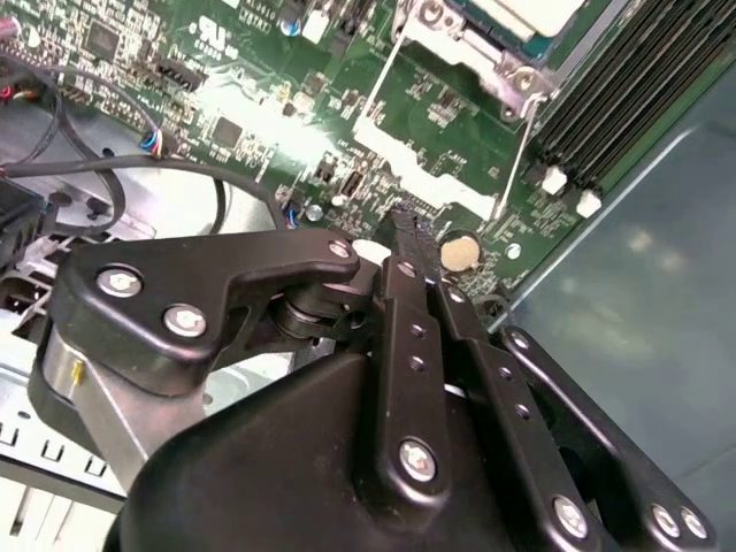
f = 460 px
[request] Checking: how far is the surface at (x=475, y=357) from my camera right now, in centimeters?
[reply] Looks like 9.7 centimeters.
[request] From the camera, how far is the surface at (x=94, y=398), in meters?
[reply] That's 0.068 meters.
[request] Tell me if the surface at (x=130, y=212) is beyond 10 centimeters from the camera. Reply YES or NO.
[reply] YES
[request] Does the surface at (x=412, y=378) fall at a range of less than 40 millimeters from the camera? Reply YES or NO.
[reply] NO
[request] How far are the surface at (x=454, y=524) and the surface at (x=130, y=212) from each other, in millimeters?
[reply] Roughly 234 millimeters in a straight line.
